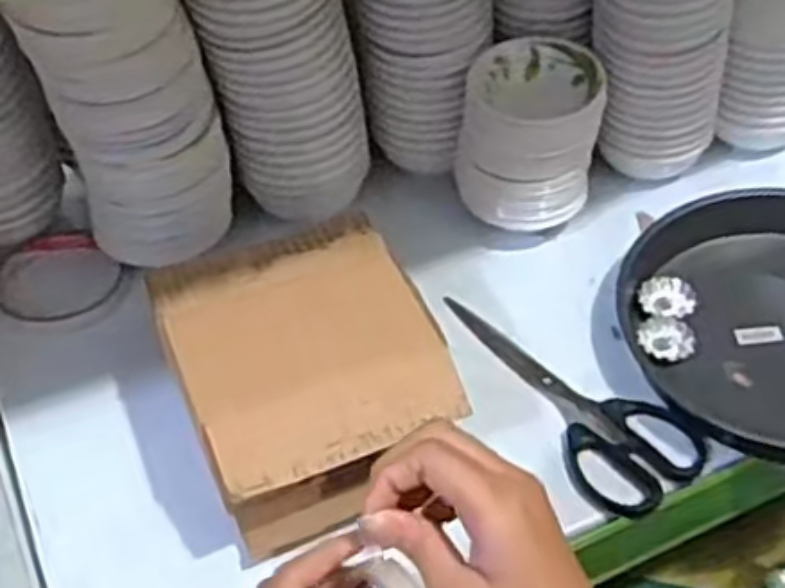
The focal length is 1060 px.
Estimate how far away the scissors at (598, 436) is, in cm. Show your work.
Edge pixels: (452, 314), (711, 450)
True span across the line of sight ≈ 17.6 cm
Span in the image = √((711 - 452)² + (450 - 314)²) = 293 px
Distance from the camera = focal length × true span / span in the image = 1060 × 17.6 / 293 = 63.7 cm
